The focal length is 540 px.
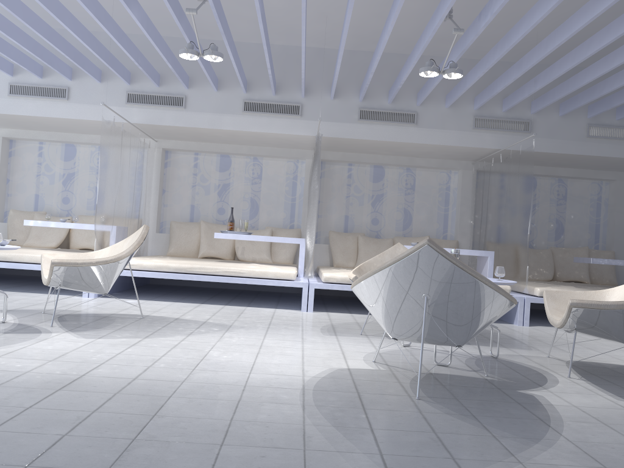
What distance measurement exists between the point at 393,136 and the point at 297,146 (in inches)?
55.9

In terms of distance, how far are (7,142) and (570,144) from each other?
24.6 feet

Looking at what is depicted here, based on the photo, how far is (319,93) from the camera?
6548mm

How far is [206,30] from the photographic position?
6245 millimetres

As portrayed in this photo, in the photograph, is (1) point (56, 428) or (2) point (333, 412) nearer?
(1) point (56, 428)

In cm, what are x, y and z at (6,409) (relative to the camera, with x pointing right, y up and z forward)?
(-114, -65, 201)

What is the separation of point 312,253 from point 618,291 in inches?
110

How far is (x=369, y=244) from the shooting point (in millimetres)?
7371

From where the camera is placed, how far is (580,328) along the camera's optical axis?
10.7 ft

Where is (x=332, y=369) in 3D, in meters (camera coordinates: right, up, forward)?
(0.11, -0.76, 3.01)

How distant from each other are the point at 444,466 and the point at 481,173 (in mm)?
5931

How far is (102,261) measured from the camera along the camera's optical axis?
3795 mm

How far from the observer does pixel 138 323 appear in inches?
162

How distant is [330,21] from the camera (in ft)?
18.9

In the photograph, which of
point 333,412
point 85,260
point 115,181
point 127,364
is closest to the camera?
point 333,412

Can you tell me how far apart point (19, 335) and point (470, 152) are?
552 centimetres

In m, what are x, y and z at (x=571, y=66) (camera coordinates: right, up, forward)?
(2.35, 1.52, 4.90)

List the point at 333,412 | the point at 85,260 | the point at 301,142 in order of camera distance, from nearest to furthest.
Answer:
the point at 333,412, the point at 85,260, the point at 301,142

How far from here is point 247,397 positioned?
7.79 feet

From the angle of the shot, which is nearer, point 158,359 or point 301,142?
point 158,359

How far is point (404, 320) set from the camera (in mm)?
2795

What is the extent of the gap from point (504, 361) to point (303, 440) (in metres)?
2.15

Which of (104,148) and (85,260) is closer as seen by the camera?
(85,260)
